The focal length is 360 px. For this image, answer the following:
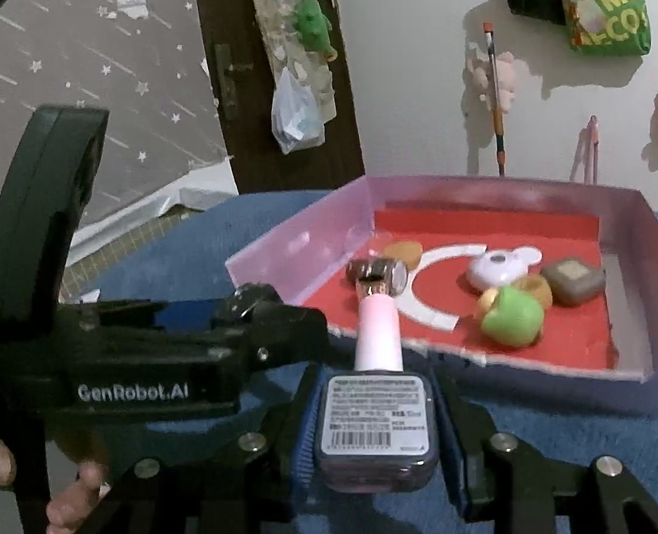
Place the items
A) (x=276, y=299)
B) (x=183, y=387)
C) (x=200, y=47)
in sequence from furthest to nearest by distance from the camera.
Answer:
(x=200, y=47) → (x=276, y=299) → (x=183, y=387)

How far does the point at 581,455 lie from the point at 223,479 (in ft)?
0.576

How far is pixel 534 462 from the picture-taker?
6.1 cm

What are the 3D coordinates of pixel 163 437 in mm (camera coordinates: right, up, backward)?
(-122, -118, -217)

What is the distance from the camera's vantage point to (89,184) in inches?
4.72

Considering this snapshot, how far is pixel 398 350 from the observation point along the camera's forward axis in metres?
0.120

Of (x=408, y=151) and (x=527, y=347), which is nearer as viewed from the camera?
(x=527, y=347)

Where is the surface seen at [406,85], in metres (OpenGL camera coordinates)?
(0.313, 0.798, -1.407)

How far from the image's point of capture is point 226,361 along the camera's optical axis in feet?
0.312

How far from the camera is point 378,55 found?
1398mm

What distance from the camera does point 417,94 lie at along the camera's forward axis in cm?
140.1

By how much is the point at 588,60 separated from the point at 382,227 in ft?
4.088

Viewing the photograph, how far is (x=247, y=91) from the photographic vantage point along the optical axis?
1078 millimetres

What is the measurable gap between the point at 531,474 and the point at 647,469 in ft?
0.467

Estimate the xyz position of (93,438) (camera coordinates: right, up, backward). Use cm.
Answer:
(-10.4, -7.0, -11.8)

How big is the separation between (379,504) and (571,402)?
0.121 m

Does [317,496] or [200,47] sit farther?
[200,47]

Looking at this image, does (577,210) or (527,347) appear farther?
(577,210)

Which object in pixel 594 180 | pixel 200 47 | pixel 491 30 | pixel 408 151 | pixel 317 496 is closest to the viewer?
pixel 317 496

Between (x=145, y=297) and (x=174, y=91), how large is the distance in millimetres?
654

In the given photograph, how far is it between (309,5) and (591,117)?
3.765 ft

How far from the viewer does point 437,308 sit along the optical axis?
0.278 metres

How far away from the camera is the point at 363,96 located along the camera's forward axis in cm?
155.1
